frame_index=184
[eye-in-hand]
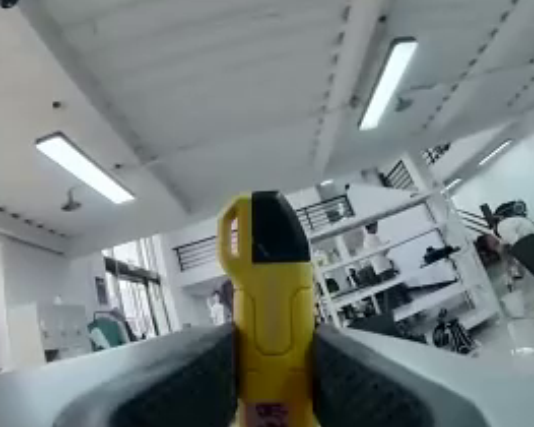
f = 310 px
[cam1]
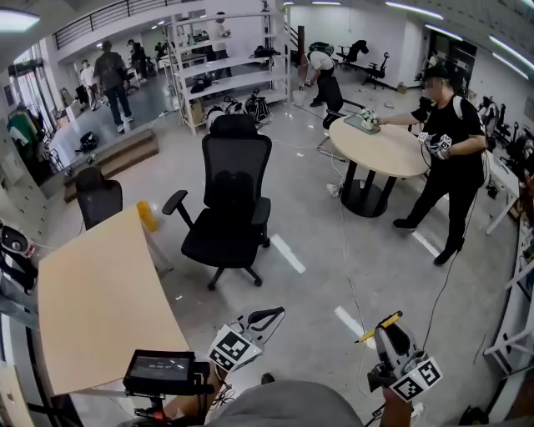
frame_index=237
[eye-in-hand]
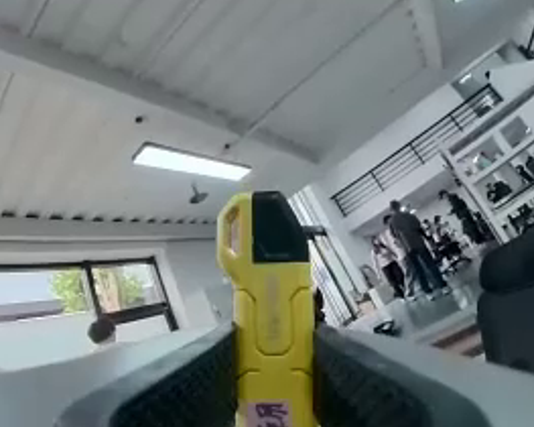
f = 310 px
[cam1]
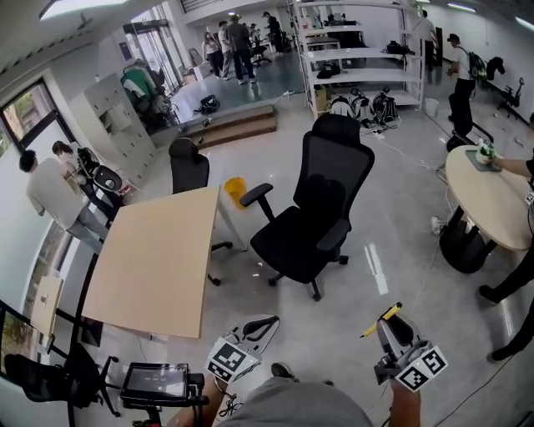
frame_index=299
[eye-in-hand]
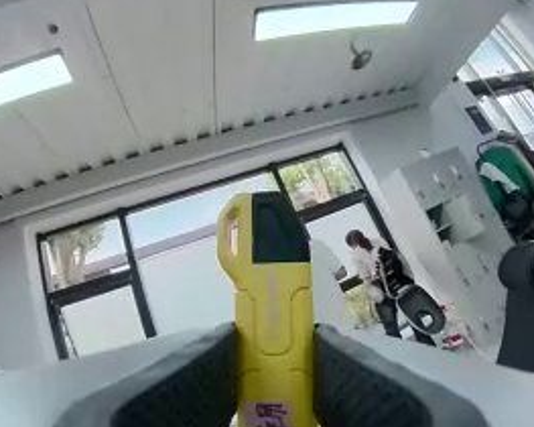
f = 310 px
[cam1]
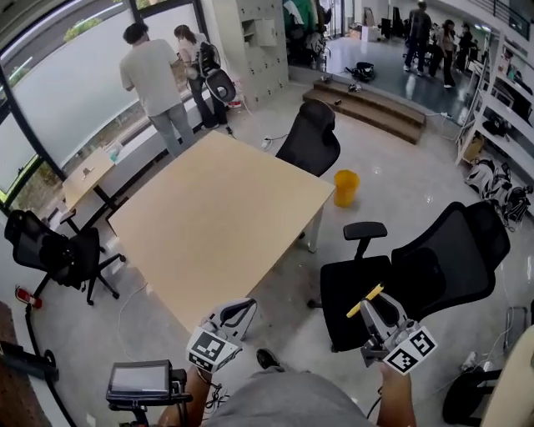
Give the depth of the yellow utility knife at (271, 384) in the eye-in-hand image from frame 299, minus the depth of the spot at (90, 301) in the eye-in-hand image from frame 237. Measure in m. -2.76m.
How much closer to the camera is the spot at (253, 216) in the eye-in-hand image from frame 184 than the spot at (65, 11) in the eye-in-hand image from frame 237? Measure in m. 1.06m.
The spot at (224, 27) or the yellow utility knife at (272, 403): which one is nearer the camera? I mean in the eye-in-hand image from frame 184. The yellow utility knife at (272, 403).
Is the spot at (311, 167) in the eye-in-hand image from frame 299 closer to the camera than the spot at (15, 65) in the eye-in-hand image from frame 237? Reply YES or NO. NO.
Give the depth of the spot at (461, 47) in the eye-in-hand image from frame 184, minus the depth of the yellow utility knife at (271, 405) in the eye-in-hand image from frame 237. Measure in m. 2.31m.
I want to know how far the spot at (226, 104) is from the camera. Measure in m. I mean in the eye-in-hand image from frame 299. 2.44m.
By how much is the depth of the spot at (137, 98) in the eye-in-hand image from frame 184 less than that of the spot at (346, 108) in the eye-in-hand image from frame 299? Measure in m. 1.12m.
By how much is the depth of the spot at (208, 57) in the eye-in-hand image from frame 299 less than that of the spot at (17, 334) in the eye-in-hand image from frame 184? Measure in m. 0.49m.
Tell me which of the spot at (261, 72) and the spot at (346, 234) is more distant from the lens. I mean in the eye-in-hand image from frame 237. The spot at (346, 234).
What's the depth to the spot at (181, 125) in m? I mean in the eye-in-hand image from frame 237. 2.02m.
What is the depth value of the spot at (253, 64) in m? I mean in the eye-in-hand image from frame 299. 2.10m.
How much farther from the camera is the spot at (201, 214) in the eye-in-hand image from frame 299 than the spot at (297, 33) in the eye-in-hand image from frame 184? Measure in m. 1.13m.
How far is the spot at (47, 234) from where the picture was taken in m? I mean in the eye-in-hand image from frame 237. 2.49m.
